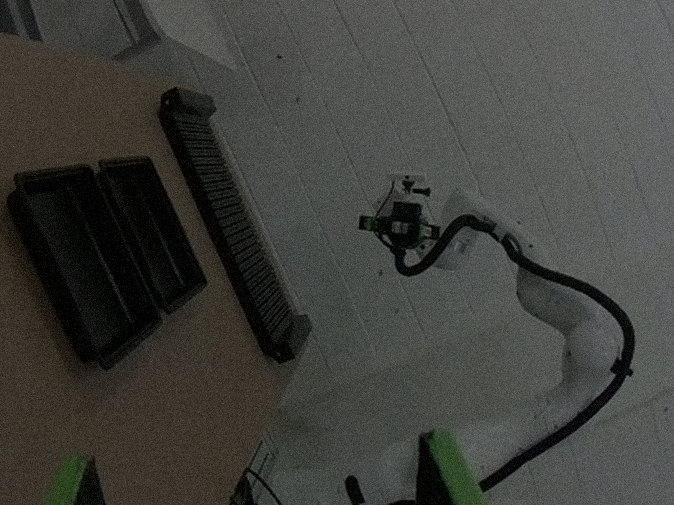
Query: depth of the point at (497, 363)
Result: ~2.07 m
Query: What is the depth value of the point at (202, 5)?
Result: ~1.57 m
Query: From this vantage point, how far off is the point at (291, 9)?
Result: ~2.02 m
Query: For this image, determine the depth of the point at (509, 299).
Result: ~2.05 m
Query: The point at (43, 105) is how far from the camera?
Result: ~0.58 m
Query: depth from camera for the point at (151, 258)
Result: ~0.69 m
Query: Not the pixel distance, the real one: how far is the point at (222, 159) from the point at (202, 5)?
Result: ~0.75 m
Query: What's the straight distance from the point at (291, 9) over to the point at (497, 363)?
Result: ~1.47 m
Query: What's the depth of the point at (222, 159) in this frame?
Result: ~1.07 m
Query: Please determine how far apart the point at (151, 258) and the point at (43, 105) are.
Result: ~0.22 m
